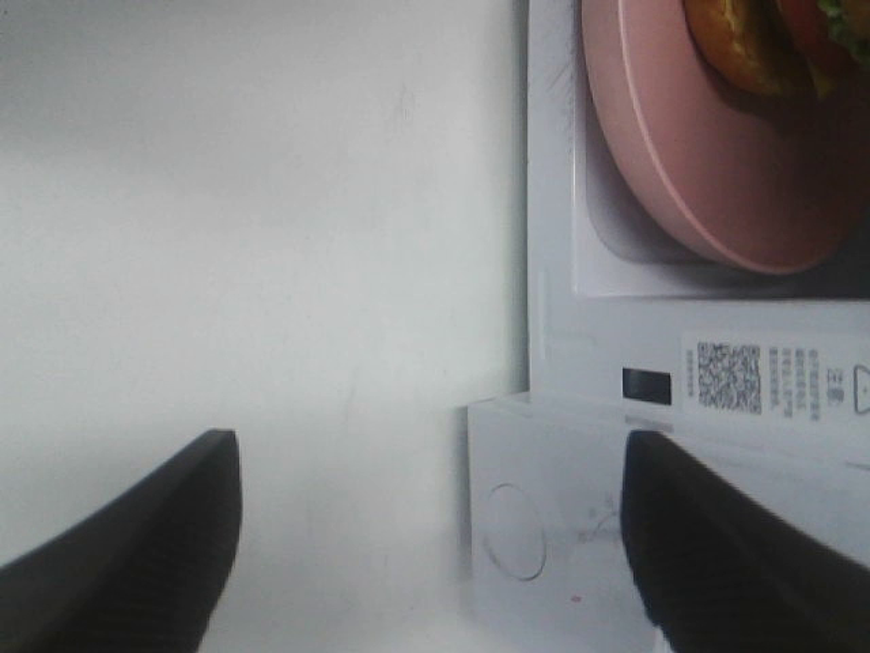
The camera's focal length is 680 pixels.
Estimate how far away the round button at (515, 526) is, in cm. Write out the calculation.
Actual size ~ 3.6 cm
Edge pixels: (515, 486), (515, 578)
Apparent size = 578 - 486 = 92 px
Depth = focal length * actual size / apparent size = 680 * 3.6 / 92 = 26.6 cm
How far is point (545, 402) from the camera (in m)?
0.269
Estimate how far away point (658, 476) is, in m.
0.105
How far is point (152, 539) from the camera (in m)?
0.082
